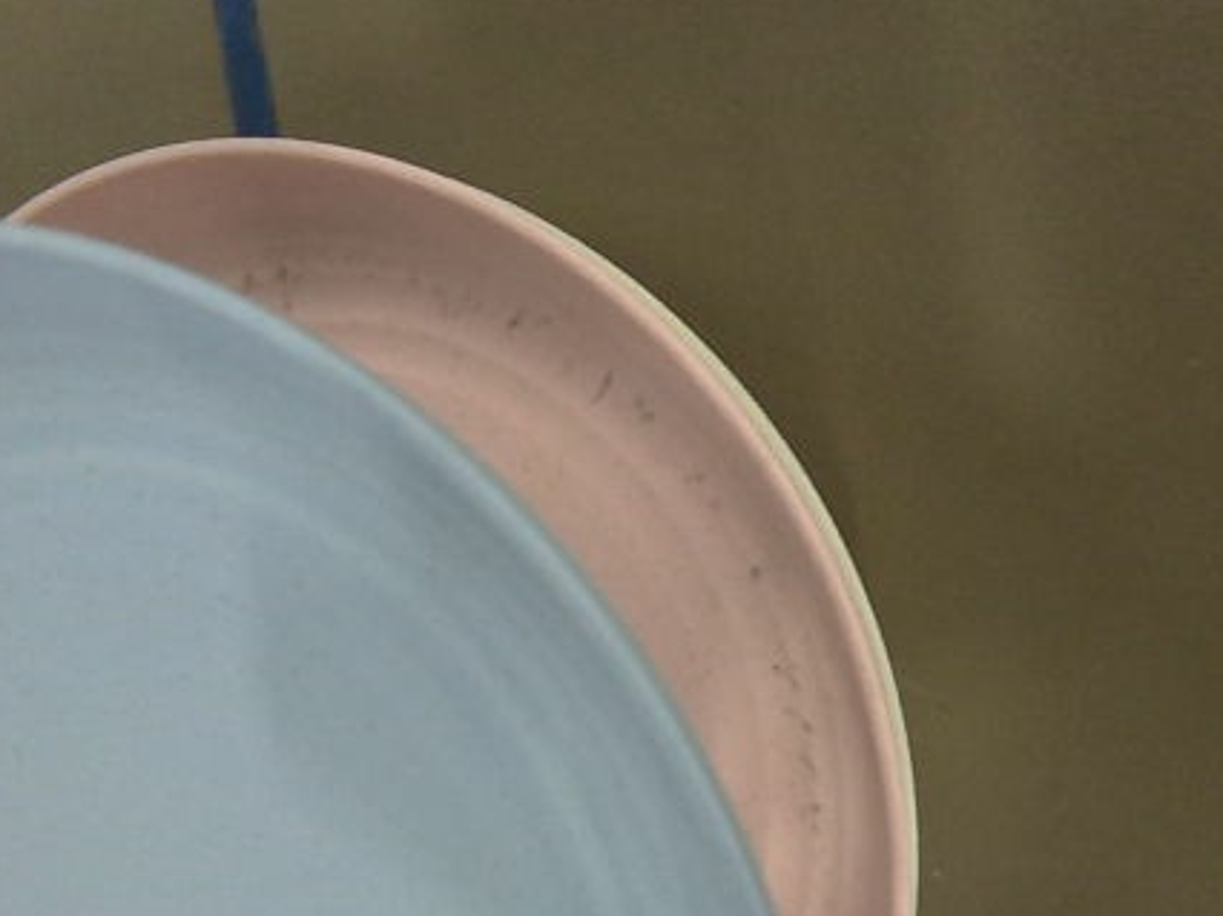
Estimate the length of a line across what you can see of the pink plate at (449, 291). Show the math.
True size ≈ 16.6 cm
Opposite edges: (232, 141), (914, 899)
Size in the image = √((914 - 232)² + (899 - 141)²) = 1020 px
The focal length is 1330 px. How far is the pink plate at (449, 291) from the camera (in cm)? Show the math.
Depth = focal length × true size / size in the image = 1330 × 16.6 / 1020 = 21.6 cm
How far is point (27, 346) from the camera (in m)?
0.165
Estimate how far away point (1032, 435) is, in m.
0.217
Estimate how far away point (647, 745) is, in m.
0.156
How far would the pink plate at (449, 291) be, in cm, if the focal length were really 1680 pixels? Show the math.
Depth = focal length × true size / size in the image = 1680 × 16.6 / 1020 = 27.3 cm
